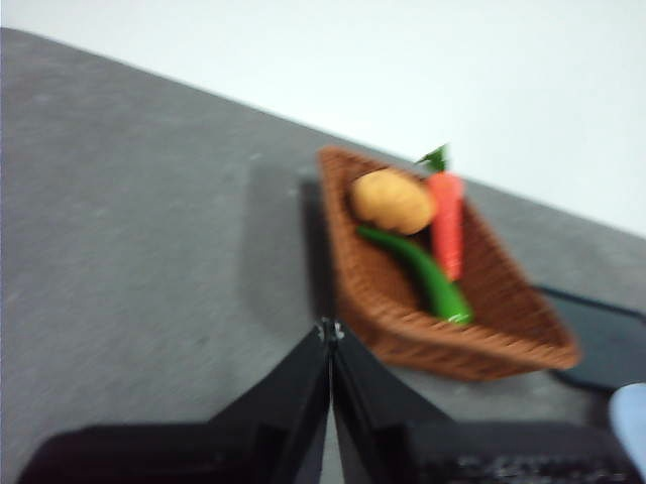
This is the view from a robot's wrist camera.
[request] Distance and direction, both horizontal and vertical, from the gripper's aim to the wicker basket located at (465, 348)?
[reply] right: 0.090 m and down: 0.101 m
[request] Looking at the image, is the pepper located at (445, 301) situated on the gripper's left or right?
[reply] right
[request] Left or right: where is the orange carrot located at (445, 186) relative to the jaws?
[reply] right
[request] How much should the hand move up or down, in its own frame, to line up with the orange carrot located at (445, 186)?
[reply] down: 0.049 m
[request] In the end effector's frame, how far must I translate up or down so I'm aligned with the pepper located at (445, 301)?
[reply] down: 0.105 m
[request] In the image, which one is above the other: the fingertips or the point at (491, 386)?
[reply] the fingertips
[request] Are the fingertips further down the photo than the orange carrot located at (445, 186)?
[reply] yes
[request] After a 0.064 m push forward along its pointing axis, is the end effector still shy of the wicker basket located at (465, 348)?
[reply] yes
